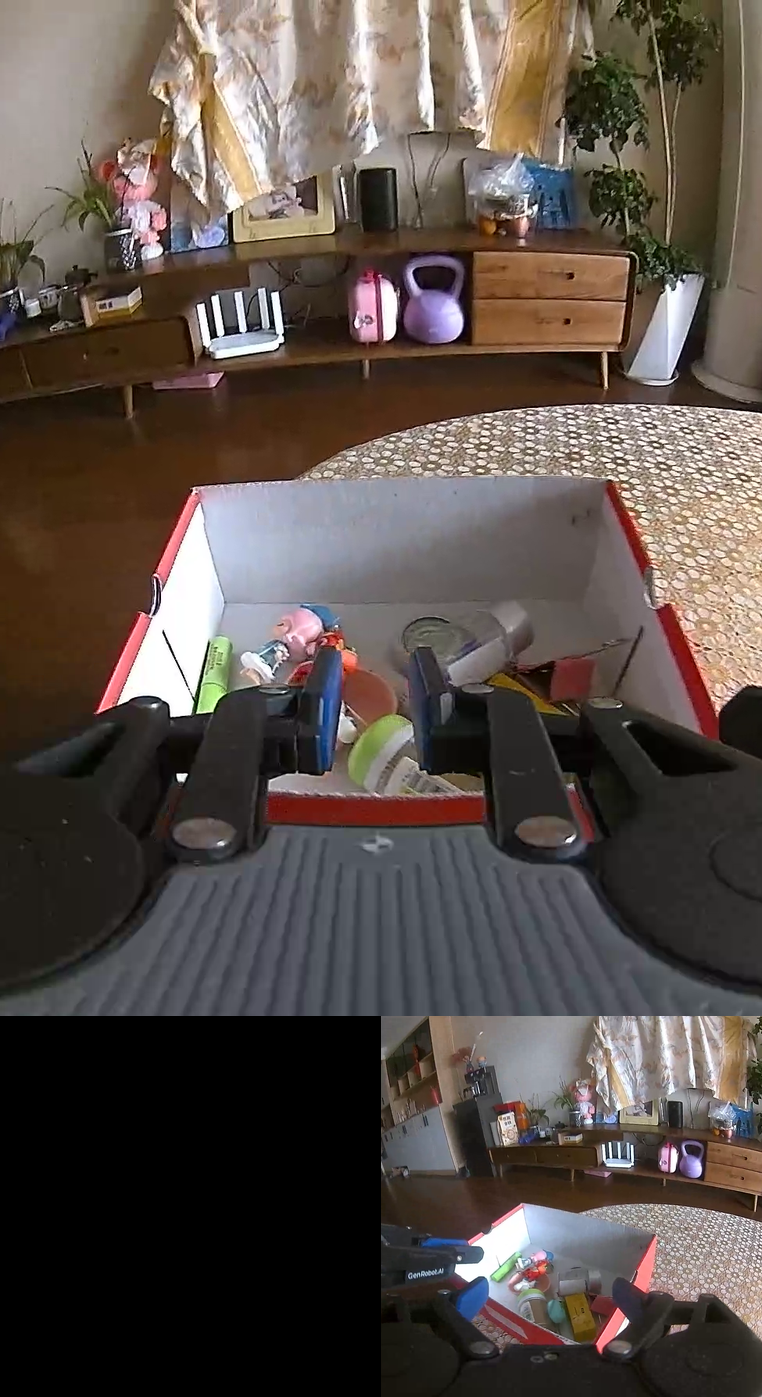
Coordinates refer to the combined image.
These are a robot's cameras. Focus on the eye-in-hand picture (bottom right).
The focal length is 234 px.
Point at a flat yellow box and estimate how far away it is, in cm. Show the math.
Location: (581, 1314)
Endpoints: (569, 1321), (592, 1315)
Apparent span = √((592 - 569)² + (1321 - 1315)²) = 24 px
Physical span ≈ 3.3 cm
Depth = focal length × physical span / apparent span = 234 × 3.3 / 24 = 32.2 cm
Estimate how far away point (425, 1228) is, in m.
1.790
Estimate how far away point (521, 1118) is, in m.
2.182
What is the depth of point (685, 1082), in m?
1.236
